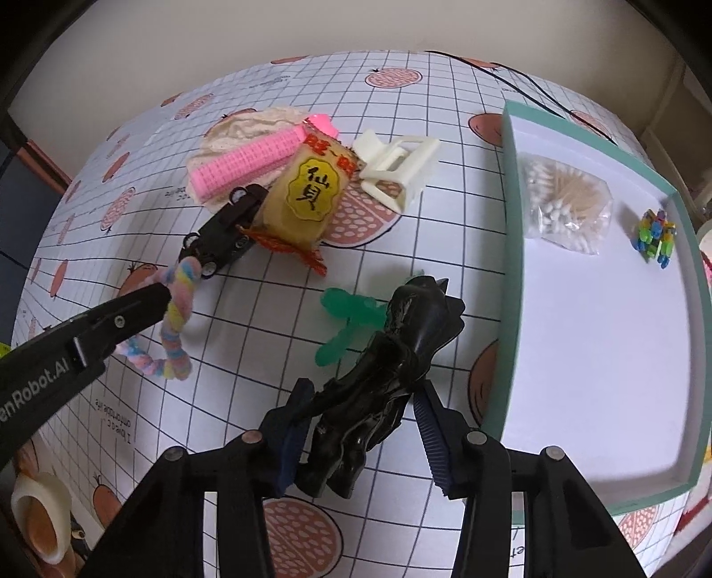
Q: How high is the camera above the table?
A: 5.5 inches.
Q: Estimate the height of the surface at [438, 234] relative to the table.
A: 0.0 inches.
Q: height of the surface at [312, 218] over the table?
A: 1.1 inches.
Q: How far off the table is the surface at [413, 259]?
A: 0.0 inches.
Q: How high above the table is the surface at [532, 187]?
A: 1.0 inches.
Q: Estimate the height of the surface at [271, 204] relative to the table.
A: 1.6 inches.
